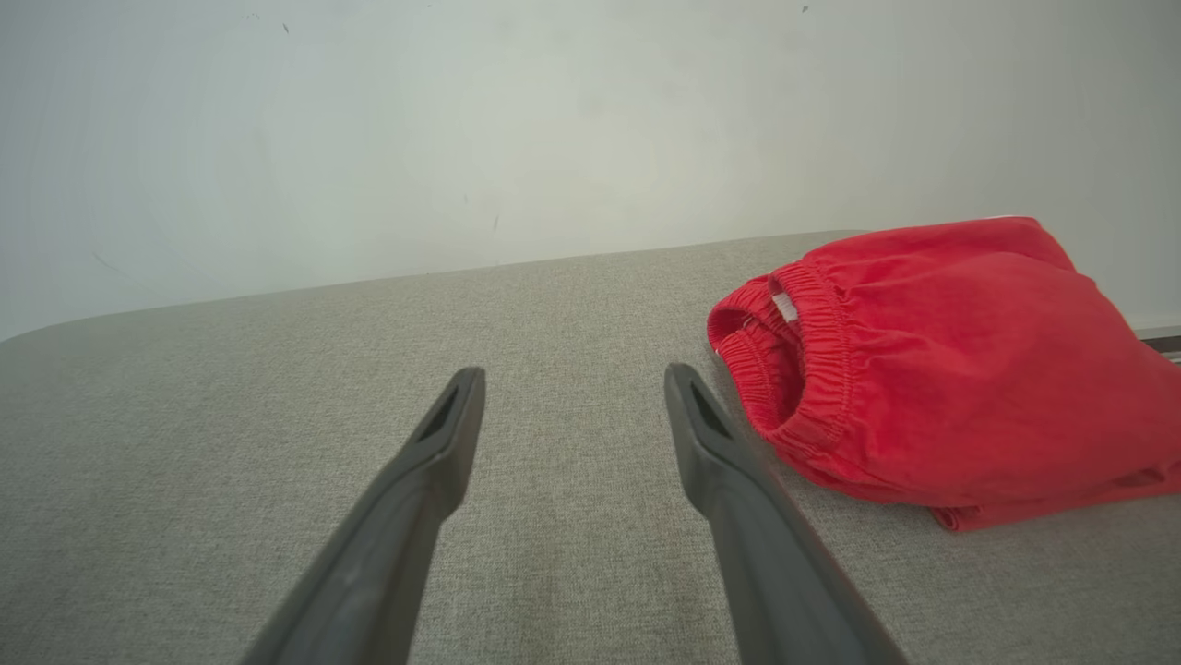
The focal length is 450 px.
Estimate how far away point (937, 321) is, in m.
0.166
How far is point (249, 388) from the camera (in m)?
0.280
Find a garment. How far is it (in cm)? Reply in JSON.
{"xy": [957, 389], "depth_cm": 14.9}
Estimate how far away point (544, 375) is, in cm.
26.2
